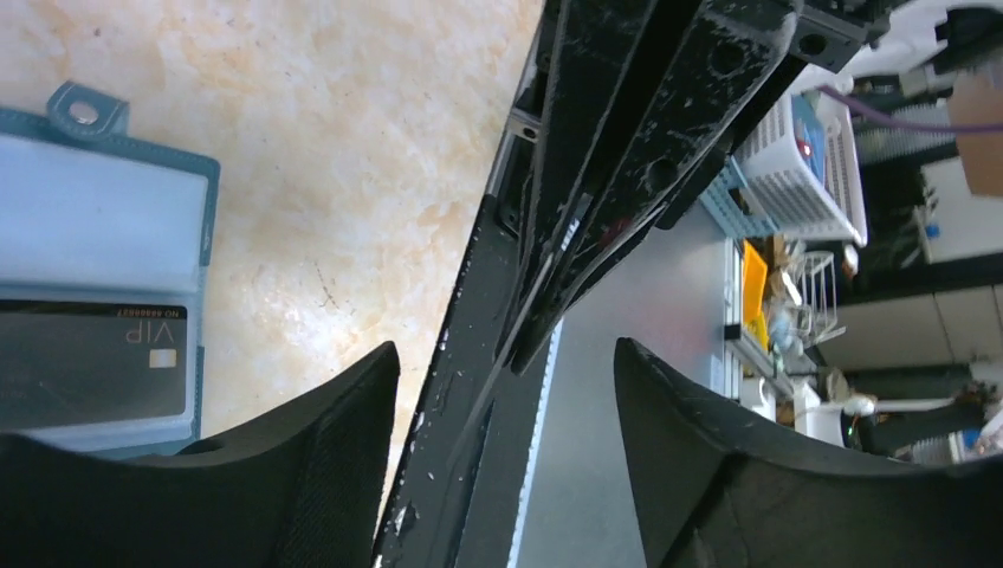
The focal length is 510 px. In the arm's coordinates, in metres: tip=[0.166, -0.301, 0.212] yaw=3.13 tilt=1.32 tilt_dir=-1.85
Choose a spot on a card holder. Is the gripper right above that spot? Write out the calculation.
Card holder: pixel (105, 194)
Spot straight below the gripper: (252, 402)
Error right in the picture: about -0.089 m
Error up in the picture: about 0.085 m
Picture right, in the arm's axes = (cos(yaw), sin(yaw)) = (cos(3.13), sin(3.13)) = (-1.000, 0.012)
Picture up, in the arm's axes = (-sin(yaw), cos(yaw)) = (-0.012, -1.000)
Move = error right * picture right + error up * picture up = -0.089 * (-1.000, 0.012) + 0.085 * (-0.012, -1.000) = (0.088, -0.086) m
New position = tip + move = (0.166, -0.301) + (0.088, -0.086) = (0.254, -0.387) m
Distance to move = sqrt(0.088^2 + (-0.086)^2) = 0.123 m
Lined up (within 0.02 m)? 0.123 >= 0.02, so no
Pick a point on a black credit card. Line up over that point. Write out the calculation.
Black credit card: pixel (92, 355)
Spot straight below the gripper: (252, 402)
Error right in the picture: about -0.076 m
Error up in the picture: about 0.013 m
Picture right, in the arm's axes = (cos(yaw), sin(yaw)) = (cos(3.13), sin(3.13)) = (-1.000, 0.012)
Picture up, in the arm's axes = (-sin(yaw), cos(yaw)) = (-0.012, -1.000)
Move = error right * picture right + error up * picture up = -0.076 * (-1.000, 0.012) + 0.013 * (-0.012, -1.000) = (0.076, -0.014) m
New position = tip + move = (0.166, -0.301) + (0.076, -0.014) = (0.242, -0.315) m
Distance to move = sqrt(0.076^2 + (-0.014)^2) = 0.077 m
Lined up to begin with (within 0.02 m)? 0.077 >= 0.02, so no
